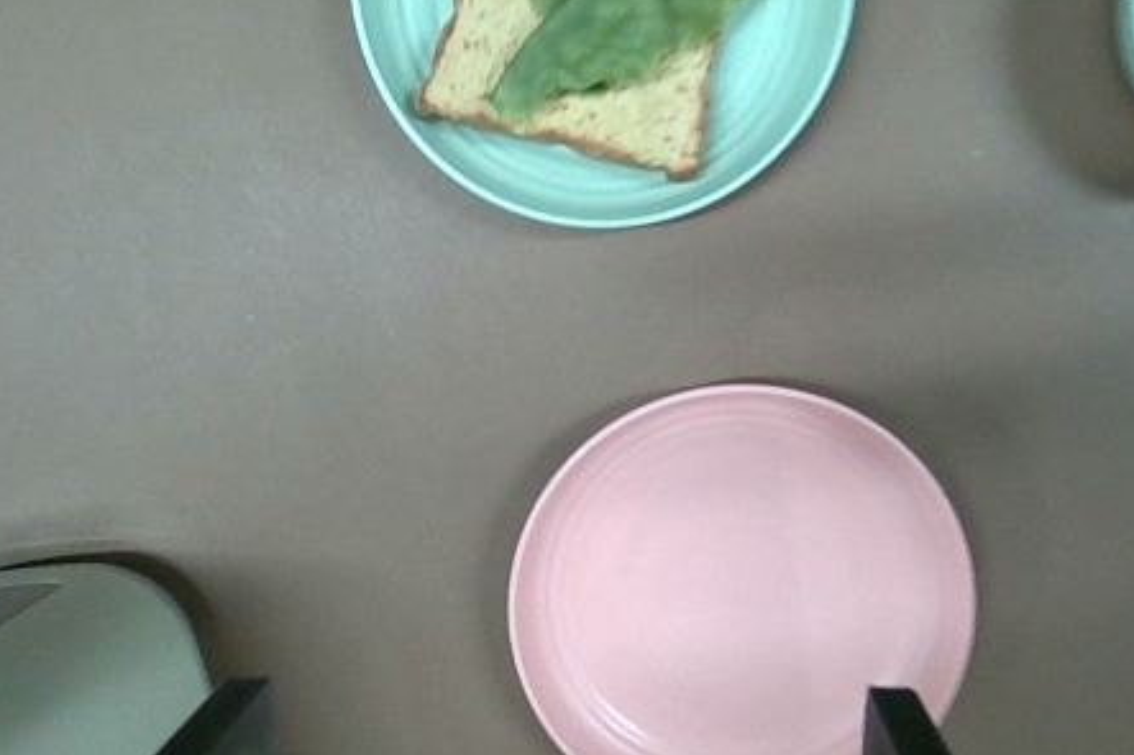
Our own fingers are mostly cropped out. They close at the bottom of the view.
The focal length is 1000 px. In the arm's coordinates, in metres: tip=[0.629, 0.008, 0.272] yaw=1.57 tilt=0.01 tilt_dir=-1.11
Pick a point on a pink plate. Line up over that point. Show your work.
Pink plate: at (743, 600)
Spot straight below the gripper: (617, 454)
Gap right in the picture ≈ 0.054 m
Gap up in the picture ≈ -0.069 m
Picture right, in the arm's axes = (cos(yaw), sin(yaw)) = (cos(1.57), sin(1.57)) = (0.001, 1.000)
Picture up, in the arm's axes = (-sin(yaw), cos(yaw)) = (-1.000, 0.001)
Move = gap right × picture right + gap up × picture up = 0.054 × (0.001, 1.000) + (-0.069) × (-1.000, 0.001) = (0.069, 0.054) m
Target = tip + move = (0.629, 0.008) + (0.069, 0.054) = (0.698, 0.062) m
Distance to move = √(0.069² + 0.054²) = 0.088 m
Lined up to begin with (within 0.02 m)? 0.088 ≥ 0.02, so no
